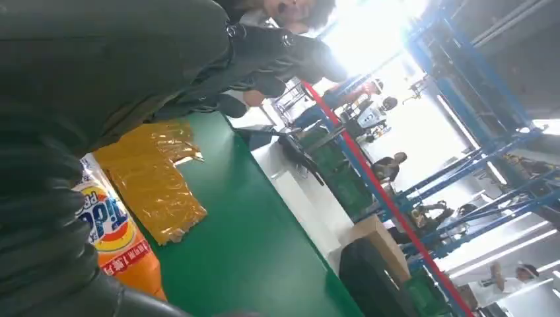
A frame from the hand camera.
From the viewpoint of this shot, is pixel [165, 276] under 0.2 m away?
No
